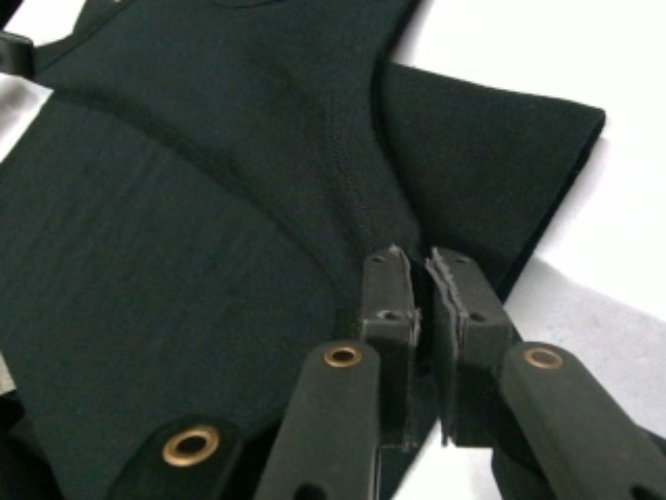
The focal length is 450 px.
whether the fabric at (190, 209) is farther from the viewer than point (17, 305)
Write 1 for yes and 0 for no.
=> 0
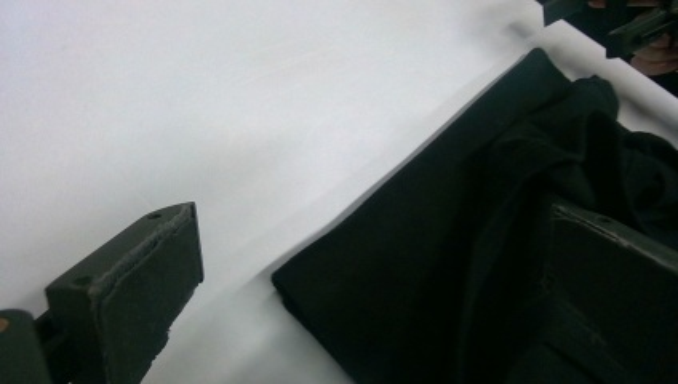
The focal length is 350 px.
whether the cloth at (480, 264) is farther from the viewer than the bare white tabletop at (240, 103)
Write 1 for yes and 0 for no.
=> 0
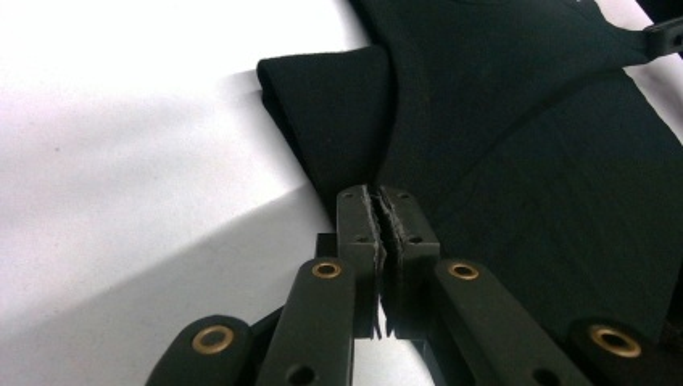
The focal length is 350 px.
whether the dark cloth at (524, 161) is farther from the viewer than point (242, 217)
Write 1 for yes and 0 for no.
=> 1
